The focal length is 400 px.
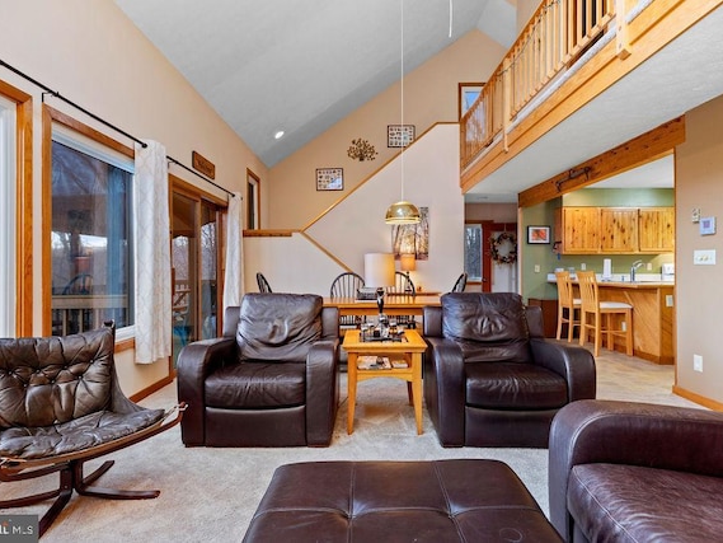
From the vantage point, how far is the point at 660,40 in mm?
2144

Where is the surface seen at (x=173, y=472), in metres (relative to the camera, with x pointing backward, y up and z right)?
(-2.20, -1.11, -1.04)

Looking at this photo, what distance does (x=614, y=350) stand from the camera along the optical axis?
559 cm

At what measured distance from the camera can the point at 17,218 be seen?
89.3 inches

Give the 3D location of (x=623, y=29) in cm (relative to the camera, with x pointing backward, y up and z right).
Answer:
(-237, 141, 153)

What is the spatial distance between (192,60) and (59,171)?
1.95m

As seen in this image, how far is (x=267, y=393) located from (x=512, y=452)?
154 cm

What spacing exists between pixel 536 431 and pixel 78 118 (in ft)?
11.9

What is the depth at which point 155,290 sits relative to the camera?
3367mm

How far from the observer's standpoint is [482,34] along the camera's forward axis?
7707 mm

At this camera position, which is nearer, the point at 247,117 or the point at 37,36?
the point at 37,36

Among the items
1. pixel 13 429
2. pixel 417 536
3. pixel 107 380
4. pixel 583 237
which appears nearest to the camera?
pixel 417 536

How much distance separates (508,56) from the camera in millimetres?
4284

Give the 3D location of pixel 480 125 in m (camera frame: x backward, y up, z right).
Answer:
(-5.39, 1.95, 1.59)

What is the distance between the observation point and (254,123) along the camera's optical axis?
5.95m

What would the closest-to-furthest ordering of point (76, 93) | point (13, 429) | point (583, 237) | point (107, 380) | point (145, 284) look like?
1. point (13, 429)
2. point (107, 380)
3. point (76, 93)
4. point (145, 284)
5. point (583, 237)

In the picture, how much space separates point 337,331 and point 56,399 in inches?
70.7

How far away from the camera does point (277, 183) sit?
26.7ft

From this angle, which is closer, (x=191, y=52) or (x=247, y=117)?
(x=191, y=52)

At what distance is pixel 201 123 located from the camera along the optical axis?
464cm

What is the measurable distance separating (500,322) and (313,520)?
7.52 feet

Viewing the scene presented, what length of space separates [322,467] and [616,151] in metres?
4.44
